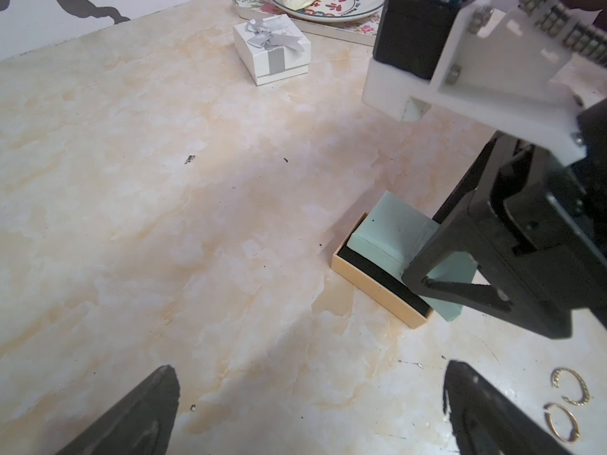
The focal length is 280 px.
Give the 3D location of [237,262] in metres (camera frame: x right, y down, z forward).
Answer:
(-0.054, 0.027, 0.231)

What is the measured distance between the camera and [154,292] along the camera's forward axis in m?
0.217

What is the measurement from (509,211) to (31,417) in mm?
279

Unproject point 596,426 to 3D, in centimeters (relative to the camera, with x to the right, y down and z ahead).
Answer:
(19.2, 12.2, 17.9)

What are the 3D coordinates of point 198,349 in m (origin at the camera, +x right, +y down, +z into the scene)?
(-0.073, 0.080, 0.198)

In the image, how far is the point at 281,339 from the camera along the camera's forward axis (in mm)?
202

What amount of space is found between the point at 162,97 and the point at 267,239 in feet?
0.739

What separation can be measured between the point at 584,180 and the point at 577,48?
0.144 feet

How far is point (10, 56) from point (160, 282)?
40.2 centimetres

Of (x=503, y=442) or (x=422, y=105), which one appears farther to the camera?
(x=422, y=105)

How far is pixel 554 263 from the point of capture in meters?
0.095

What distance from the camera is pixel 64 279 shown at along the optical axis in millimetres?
220

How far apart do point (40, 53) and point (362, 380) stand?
532mm

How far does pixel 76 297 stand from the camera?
21.4 cm

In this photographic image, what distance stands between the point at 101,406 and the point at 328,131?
29.2 cm

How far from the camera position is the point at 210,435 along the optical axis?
17.4 centimetres

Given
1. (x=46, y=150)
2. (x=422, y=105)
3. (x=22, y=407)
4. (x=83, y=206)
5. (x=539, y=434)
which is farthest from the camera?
(x=46, y=150)

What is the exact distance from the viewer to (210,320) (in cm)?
20.8

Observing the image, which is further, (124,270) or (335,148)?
(335,148)

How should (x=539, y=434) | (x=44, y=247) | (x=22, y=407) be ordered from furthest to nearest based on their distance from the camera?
(x=44, y=247)
(x=22, y=407)
(x=539, y=434)

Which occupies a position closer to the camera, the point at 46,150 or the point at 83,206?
the point at 83,206

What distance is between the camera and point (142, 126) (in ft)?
1.007

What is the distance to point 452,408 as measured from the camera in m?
0.092
